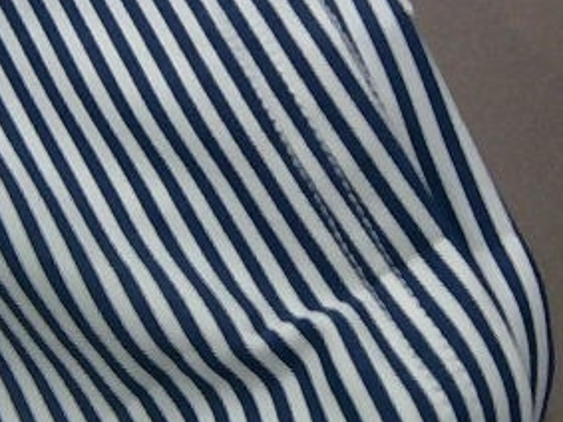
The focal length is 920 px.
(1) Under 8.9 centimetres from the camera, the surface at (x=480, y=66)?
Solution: no
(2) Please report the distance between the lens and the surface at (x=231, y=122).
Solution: about 20.4 centimetres
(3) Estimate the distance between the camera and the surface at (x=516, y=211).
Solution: about 20.9 centimetres
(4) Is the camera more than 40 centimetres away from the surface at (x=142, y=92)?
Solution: no
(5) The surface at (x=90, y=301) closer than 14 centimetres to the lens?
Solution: no
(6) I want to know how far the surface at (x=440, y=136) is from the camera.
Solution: about 20.4 centimetres
